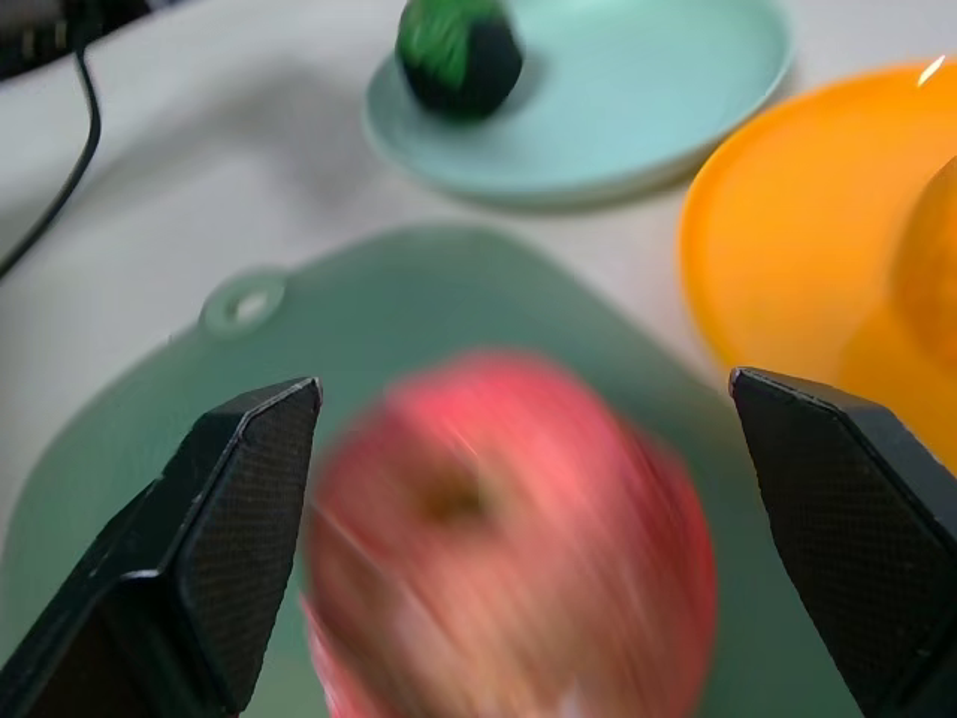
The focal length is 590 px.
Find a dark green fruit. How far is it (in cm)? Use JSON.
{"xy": [456, 51], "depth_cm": 25.8}
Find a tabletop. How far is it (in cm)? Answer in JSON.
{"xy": [226, 166], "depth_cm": 32.7}
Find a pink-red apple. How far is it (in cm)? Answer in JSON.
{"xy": [500, 545], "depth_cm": 10.1}
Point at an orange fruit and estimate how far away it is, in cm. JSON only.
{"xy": [936, 247], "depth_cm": 16.6}
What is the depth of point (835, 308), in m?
0.190
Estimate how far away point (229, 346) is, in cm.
23.5
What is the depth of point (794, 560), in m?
0.082
